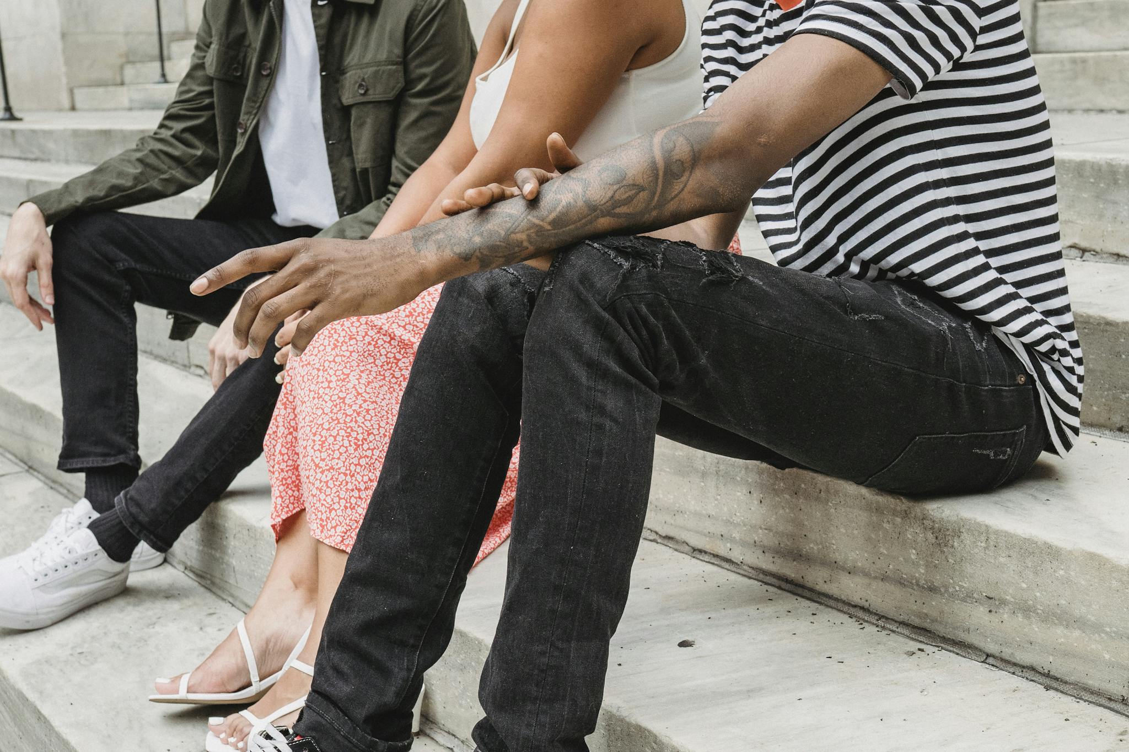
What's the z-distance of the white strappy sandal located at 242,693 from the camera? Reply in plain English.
Looking through the camera, the white strappy sandal located at 242,693 is about 2.008 m away.
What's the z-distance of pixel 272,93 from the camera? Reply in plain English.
Looking through the camera, pixel 272,93 is about 2.575 m away.
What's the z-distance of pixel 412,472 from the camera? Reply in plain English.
Looking through the camera, pixel 412,472 is about 1.639 m away.
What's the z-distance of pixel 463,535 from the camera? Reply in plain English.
Looking through the camera, pixel 463,535 is about 1.660 m away.
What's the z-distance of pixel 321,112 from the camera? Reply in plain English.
Looking through the camera, pixel 321,112 is about 2.528 m away.
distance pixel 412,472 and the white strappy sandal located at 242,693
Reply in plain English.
Taking depth into account, pixel 412,472 and the white strappy sandal located at 242,693 are 0.518 m apart.
